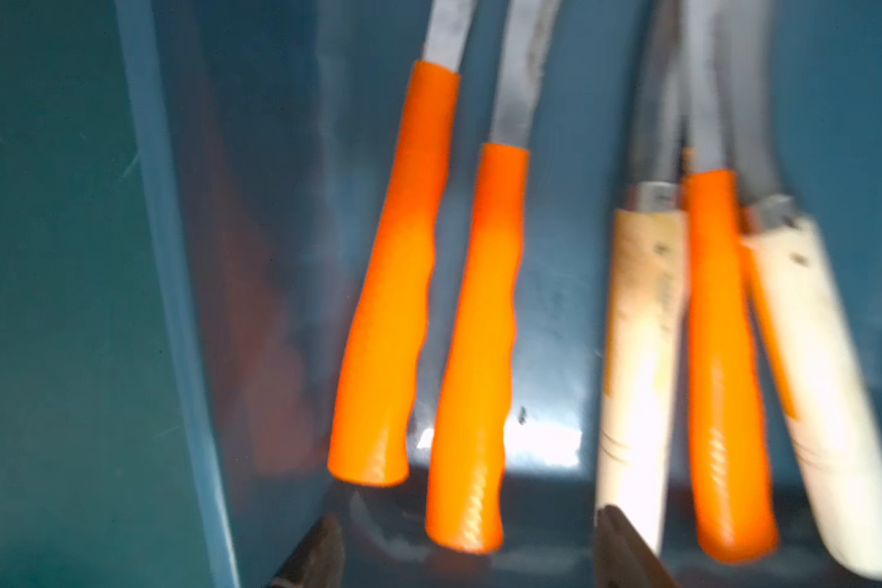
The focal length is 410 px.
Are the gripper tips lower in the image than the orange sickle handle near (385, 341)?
Yes

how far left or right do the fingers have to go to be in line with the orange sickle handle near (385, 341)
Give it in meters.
Left 0.025m

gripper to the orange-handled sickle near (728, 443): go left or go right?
Right

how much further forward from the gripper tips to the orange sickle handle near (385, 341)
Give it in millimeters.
71mm

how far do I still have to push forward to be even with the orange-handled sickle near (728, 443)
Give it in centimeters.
5.7cm

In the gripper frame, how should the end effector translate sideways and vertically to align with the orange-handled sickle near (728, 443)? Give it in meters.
Right 0.105m; down 0.023m

